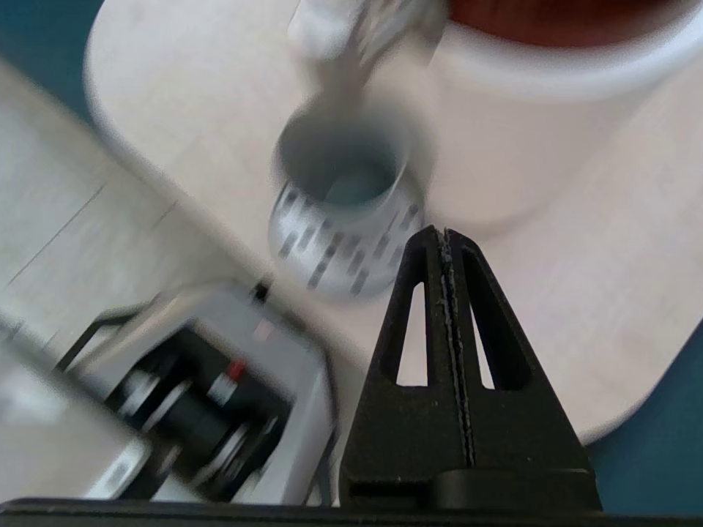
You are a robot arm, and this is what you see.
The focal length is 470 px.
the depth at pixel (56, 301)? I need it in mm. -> It's 1358 millimetres away.
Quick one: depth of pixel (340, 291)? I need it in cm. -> The camera is 37 centimetres from pixel (340, 291).
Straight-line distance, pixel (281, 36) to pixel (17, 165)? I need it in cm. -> Around 133 centimetres, point to point.
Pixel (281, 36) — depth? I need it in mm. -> Close to 476 millimetres.
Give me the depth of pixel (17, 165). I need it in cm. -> Depth: 146 centimetres.
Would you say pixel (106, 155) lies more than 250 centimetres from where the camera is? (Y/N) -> N
